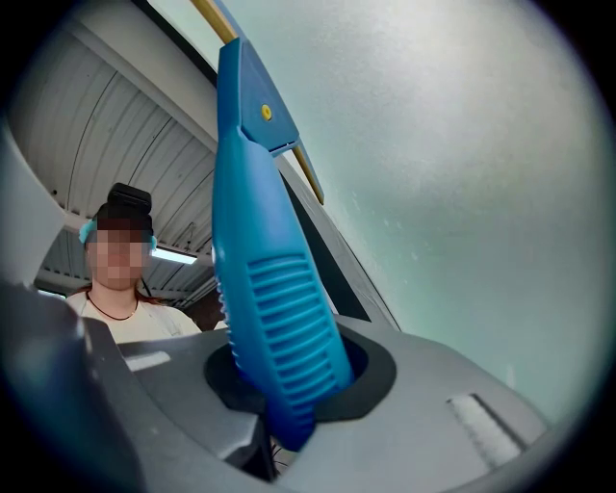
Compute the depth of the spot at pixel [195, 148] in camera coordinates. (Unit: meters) About 1.143 m.
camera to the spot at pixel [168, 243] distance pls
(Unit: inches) Depth: 72.8 in.
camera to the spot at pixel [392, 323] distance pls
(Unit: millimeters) The spot at pixel [392, 323] sits about 296 mm away.
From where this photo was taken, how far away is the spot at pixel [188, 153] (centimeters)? The depth is 113.3 cm.
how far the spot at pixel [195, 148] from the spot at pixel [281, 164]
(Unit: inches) Around 52.2 in.
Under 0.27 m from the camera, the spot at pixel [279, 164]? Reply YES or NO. NO
